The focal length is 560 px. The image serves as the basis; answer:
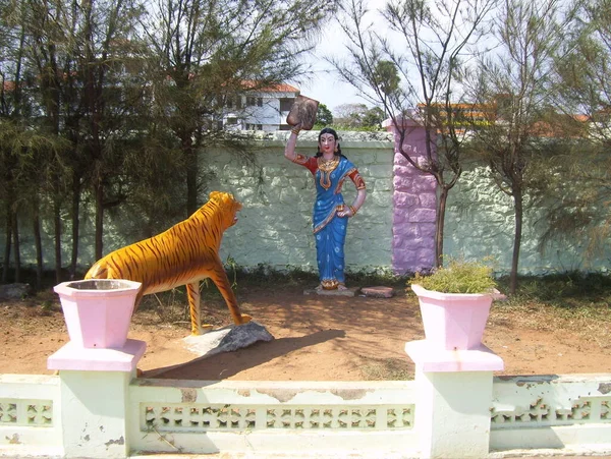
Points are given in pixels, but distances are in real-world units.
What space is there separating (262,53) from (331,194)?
180cm

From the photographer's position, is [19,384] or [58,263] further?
[58,263]

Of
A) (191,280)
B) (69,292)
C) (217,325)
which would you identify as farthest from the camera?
(217,325)

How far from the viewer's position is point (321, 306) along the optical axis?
6172mm

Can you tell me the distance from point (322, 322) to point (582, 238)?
12.3 ft

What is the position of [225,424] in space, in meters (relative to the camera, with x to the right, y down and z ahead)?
(-0.41, 1.00, 2.85)

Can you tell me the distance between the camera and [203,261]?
14.5ft

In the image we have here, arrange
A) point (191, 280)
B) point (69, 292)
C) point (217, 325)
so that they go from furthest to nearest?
point (217, 325) > point (191, 280) > point (69, 292)

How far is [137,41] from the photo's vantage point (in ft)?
19.1

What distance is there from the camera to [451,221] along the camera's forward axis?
767 cm

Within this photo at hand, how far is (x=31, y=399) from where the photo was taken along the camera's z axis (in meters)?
2.77

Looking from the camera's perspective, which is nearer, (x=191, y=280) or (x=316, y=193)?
(x=191, y=280)

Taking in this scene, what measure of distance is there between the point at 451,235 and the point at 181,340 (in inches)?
169

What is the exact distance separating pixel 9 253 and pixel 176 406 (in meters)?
5.33

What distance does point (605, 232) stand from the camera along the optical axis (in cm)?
585

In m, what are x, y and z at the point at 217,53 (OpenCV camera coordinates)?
(-0.97, -1.95, 6.16)

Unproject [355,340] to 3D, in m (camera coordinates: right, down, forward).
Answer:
(0.43, 0.95, 4.77)

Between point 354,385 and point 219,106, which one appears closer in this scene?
point 354,385

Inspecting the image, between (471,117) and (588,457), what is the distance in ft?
14.8

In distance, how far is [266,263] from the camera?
7781 millimetres

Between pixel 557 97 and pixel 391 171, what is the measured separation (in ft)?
7.46

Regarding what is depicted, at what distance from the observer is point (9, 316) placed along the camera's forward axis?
563 cm

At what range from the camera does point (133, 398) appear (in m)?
2.75
